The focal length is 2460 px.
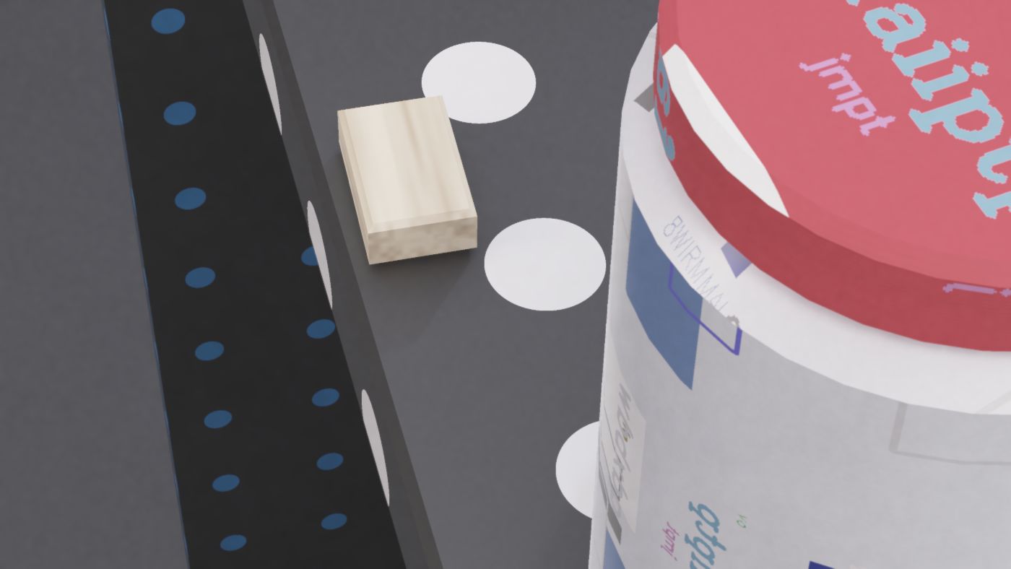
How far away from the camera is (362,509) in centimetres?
129.1

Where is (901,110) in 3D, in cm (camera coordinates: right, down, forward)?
(4.5, -2.0, 27.7)

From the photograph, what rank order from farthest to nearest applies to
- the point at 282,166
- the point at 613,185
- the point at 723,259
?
1. the point at 282,166
2. the point at 613,185
3. the point at 723,259

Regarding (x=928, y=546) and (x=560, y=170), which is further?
(x=560, y=170)

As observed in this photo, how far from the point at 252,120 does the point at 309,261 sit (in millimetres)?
101

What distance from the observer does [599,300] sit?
0.441 meters

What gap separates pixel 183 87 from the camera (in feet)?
3.364

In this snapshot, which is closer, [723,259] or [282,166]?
[723,259]

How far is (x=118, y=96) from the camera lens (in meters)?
1.019

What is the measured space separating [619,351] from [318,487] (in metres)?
0.957

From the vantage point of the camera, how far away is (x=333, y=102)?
471mm

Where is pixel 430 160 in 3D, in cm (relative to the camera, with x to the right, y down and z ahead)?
(-1.4, -2.3, 44.7)

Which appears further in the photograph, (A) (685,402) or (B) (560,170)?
(B) (560,170)

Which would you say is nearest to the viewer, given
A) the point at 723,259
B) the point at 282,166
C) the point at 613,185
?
the point at 723,259

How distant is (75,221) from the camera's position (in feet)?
5.034

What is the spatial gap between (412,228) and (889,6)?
0.165 meters

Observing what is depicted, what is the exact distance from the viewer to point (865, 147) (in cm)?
27.3

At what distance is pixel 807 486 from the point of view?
11.58 inches

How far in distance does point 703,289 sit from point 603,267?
0.161 meters

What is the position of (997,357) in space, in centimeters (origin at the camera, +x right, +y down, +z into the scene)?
(5.5, 0.8, 27.4)

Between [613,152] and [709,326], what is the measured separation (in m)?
0.179

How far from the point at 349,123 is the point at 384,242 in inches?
1.05

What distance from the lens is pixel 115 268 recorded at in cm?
151.0
